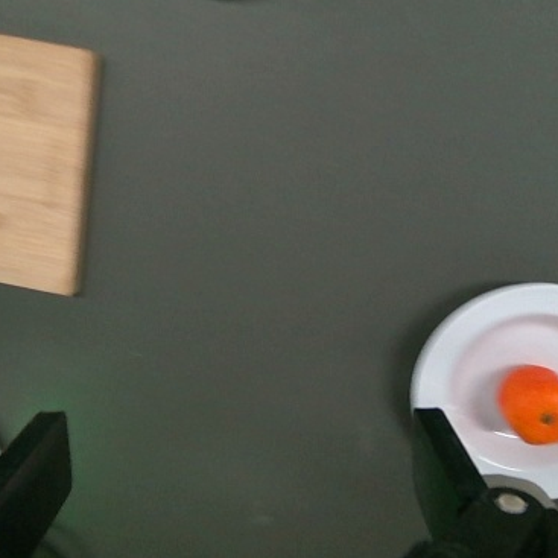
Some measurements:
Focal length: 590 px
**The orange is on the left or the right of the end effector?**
right

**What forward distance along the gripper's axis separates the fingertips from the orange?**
346 mm

